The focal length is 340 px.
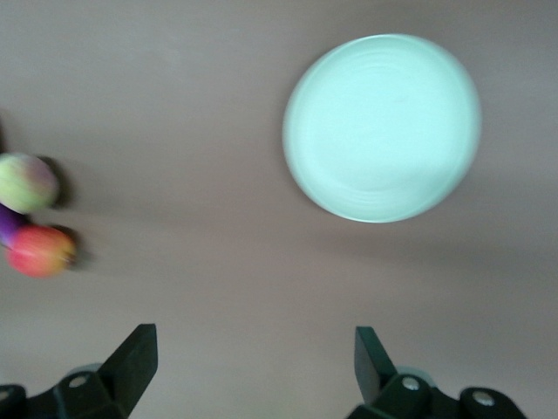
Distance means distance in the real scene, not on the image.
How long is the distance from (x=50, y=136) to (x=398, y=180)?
1.633 ft

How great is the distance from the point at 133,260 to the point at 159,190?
13.0cm

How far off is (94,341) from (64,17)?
20.22 inches

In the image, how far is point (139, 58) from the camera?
0.440 meters

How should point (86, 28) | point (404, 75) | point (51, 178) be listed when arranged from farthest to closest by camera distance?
point (51, 178), point (86, 28), point (404, 75)

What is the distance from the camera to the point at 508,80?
15.72 inches

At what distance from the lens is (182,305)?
1.809 ft

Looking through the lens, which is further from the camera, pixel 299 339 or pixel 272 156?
pixel 299 339

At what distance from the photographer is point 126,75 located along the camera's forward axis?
449 mm

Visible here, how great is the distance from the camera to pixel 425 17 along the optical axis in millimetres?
390

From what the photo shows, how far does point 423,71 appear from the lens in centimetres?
39.9

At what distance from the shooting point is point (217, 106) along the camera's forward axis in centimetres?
44.8

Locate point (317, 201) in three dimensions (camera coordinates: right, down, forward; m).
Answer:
(0.049, -0.013, 0.451)

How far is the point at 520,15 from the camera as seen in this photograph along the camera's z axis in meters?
0.379

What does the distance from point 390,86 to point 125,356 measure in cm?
40.4

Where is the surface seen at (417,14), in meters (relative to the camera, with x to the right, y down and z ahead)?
(0.159, -0.229, 0.390)

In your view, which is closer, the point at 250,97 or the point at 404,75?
the point at 404,75
